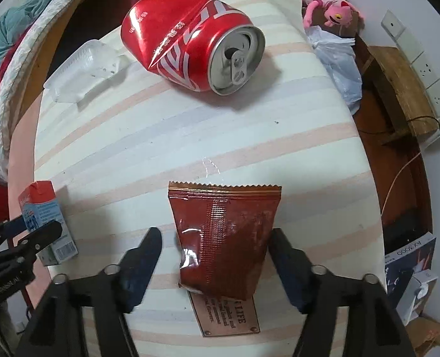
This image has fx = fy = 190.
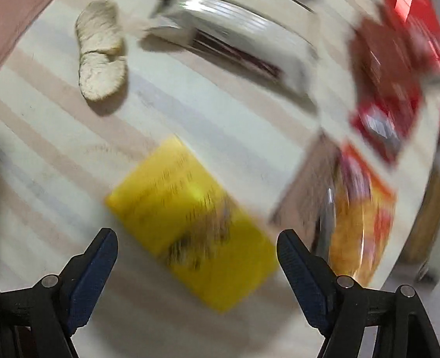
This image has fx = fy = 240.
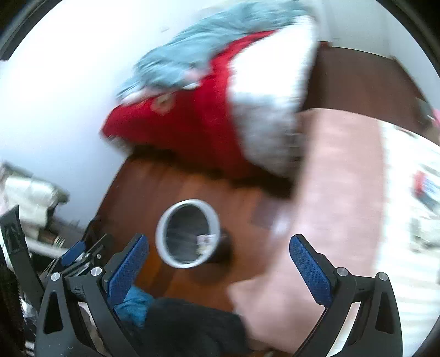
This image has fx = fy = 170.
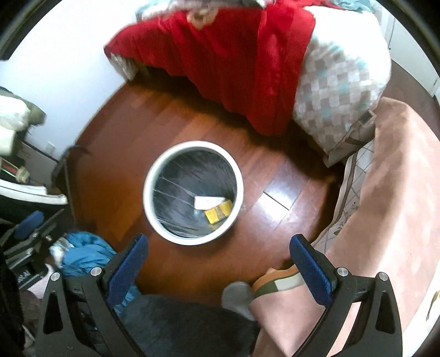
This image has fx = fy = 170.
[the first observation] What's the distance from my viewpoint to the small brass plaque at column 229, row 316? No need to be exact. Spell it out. one hundred twenty-three millimetres
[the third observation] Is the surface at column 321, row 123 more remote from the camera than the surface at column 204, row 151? no
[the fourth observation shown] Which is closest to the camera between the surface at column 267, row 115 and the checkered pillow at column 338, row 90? the checkered pillow at column 338, row 90
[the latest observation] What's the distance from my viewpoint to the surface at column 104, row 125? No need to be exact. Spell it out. one thousand twenty-five millimetres
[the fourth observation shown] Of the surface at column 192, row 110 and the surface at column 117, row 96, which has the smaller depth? the surface at column 192, row 110
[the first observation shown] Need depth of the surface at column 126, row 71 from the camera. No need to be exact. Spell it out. one hundred sixty-five millimetres
